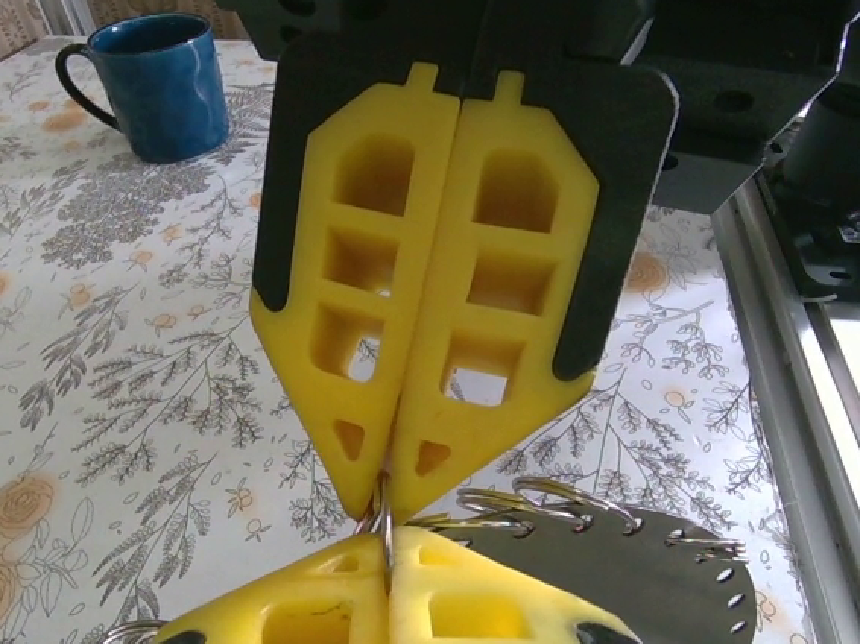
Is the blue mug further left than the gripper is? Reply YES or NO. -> YES
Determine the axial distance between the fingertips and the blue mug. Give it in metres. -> 0.377m
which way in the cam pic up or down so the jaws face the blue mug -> Up
